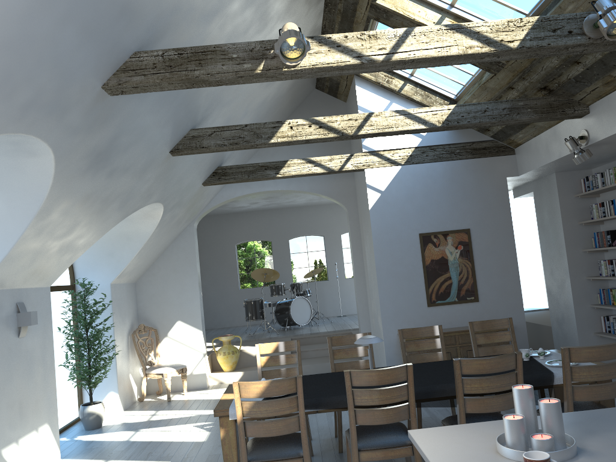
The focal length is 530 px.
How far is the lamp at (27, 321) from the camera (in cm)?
503.3
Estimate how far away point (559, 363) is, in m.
4.287
